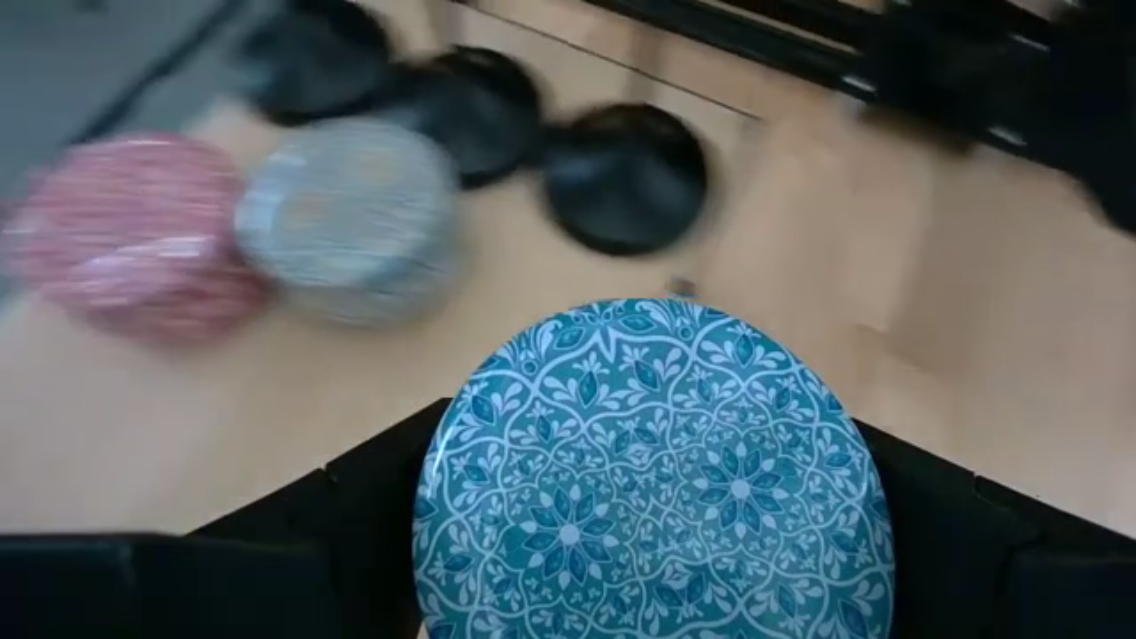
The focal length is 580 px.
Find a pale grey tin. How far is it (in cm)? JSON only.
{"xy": [347, 217], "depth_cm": 16.6}
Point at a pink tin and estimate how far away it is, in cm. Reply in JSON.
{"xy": [121, 231], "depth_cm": 16.1}
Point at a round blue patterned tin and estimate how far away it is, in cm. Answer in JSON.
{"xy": [652, 471], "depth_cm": 7.4}
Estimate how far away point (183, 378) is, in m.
0.18
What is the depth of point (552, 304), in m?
0.20
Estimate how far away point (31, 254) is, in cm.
15.6
